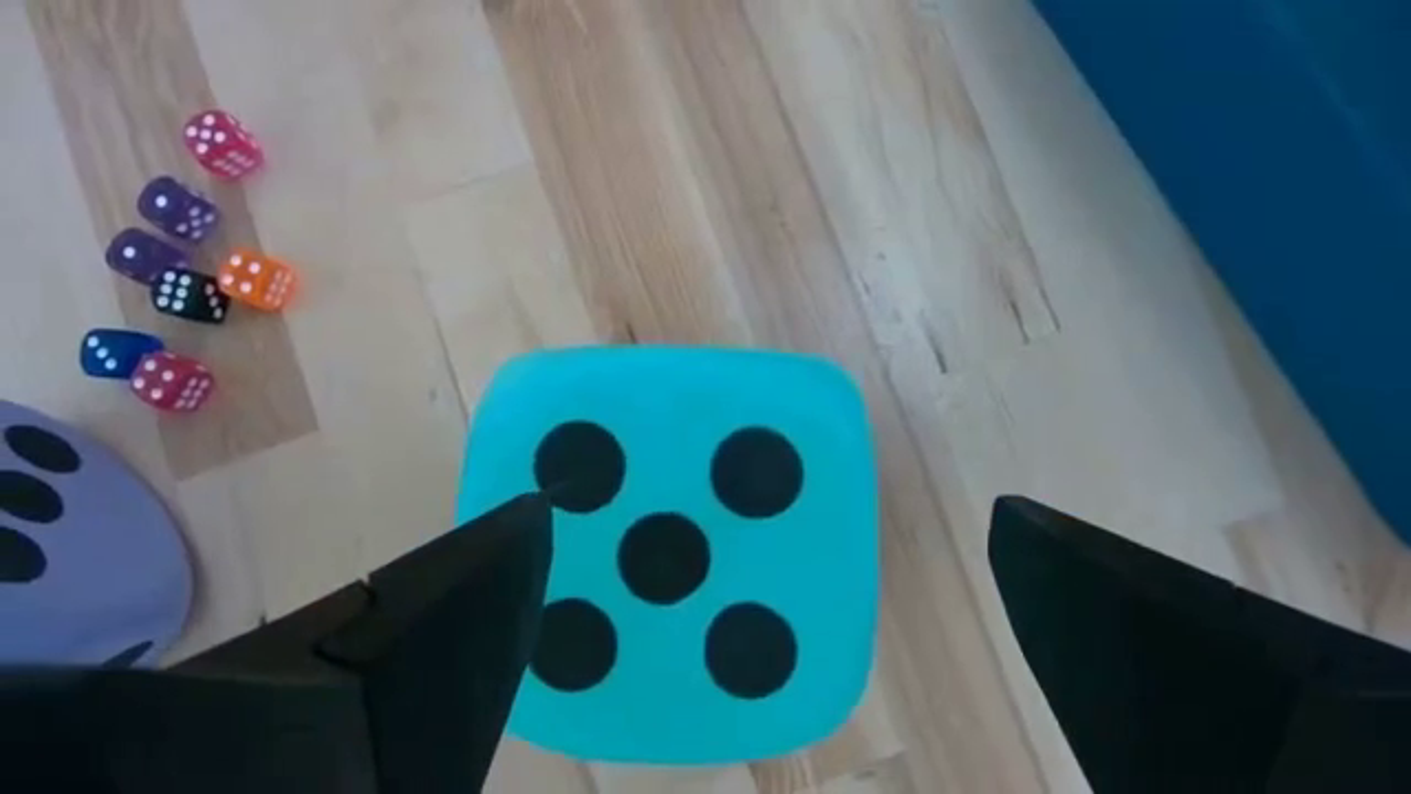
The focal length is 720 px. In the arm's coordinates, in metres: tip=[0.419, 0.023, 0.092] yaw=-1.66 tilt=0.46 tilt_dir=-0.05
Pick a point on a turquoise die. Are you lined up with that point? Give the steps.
Turquoise die: pixel (664, 554)
Spot straight below the gripper: (766, 513)
Error right in the picture ≈ -0.018 m
Error up in the picture ≈ -0.008 m
Picture right, in the arm's axes = (cos(yaw), sin(yaw)) = (cos(-1.66), sin(-1.66)) = (-0.089, -0.996)
Picture up, in the arm's axes = (-sin(yaw), cos(yaw)) = (0.996, -0.089)
Move = error right · picture right + error up · picture up = -0.018 · (-0.089, -0.996) + (-0.008) · (0.996, -0.089) = (-0.006, 0.019) m
New position = tip + move = (0.419, 0.023) + (-0.006, 0.019) = (0.413, 0.042) m
Length of the move = √((-0.006)² + 0.019²) = 0.01992 m
Lined up (within 0.02 m)? 0.01992 < 0.02, so yes
